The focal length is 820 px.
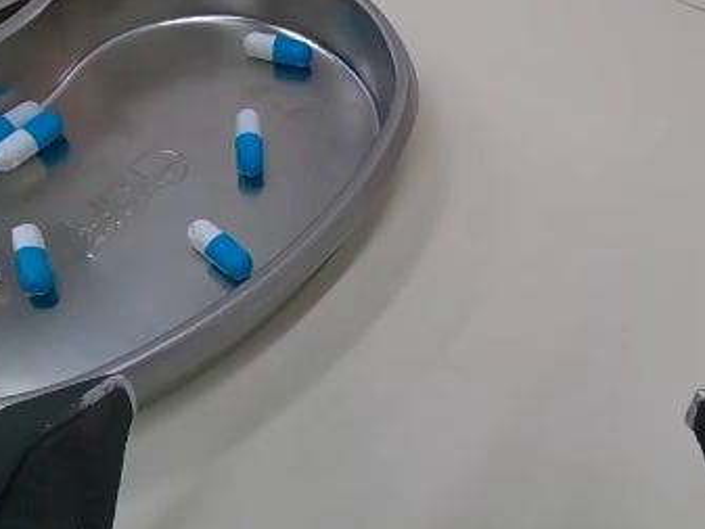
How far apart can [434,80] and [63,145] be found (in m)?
0.107

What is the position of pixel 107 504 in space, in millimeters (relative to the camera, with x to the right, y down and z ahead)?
(-28, 27, 89)

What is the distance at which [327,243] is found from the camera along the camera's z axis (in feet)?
0.592

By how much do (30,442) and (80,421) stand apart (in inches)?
0.42

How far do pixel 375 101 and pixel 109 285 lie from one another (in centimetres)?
8.8

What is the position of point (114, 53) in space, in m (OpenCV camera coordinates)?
(-0.069, -0.061, 0.243)

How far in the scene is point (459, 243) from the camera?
206 millimetres

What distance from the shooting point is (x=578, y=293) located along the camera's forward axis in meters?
0.197

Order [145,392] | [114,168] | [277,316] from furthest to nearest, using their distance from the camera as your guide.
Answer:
[114,168]
[277,316]
[145,392]

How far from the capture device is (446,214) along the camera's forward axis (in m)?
0.213

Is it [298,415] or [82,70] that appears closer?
[298,415]

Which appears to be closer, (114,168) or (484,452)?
(484,452)

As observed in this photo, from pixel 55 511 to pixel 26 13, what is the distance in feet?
0.608

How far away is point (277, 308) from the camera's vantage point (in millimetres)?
175

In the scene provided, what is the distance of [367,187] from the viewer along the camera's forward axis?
0.621ft

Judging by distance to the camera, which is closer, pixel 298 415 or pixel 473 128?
pixel 298 415

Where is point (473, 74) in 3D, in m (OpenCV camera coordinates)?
(0.036, -0.056, 0.252)

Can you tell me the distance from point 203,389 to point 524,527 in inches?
2.85

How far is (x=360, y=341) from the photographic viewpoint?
18.5 centimetres

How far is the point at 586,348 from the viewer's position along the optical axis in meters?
0.186

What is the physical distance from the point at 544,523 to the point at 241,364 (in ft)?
0.237

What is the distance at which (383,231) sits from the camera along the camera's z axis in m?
0.208

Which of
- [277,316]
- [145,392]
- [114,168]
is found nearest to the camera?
[145,392]
